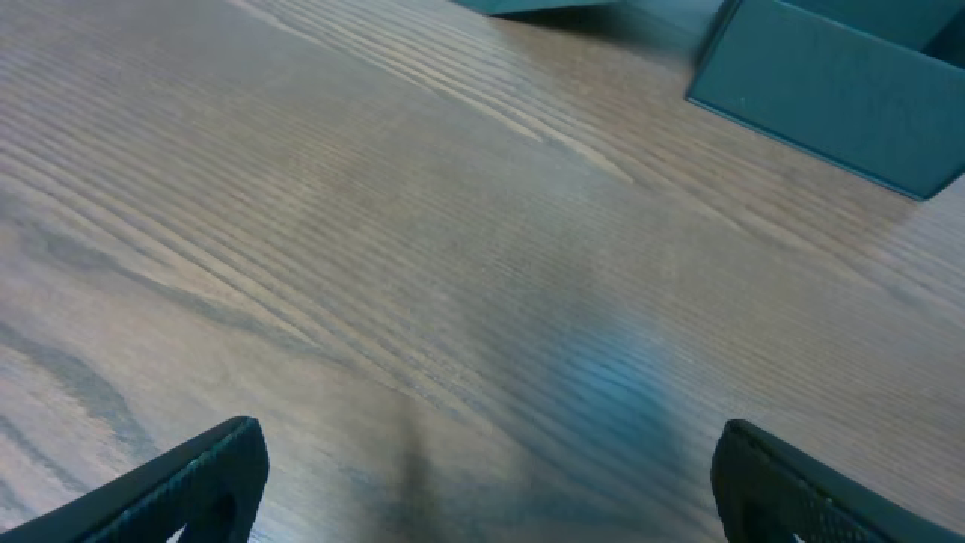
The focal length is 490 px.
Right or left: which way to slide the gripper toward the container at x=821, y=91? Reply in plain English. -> With the gripper as reference, the container at x=821, y=91 sits to the right.
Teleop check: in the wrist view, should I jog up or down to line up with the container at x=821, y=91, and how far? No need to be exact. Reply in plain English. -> To line the gripper up with the container at x=821, y=91 in its own frame, it must move 0.04 metres up.
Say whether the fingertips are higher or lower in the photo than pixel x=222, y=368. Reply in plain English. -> The fingertips are lower in the photo.
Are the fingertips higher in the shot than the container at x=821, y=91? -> No.
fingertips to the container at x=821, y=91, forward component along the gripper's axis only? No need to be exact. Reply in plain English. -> In the gripper's forward direction, the gap from the tips to the container at x=821, y=91 measures 0.26 metres.
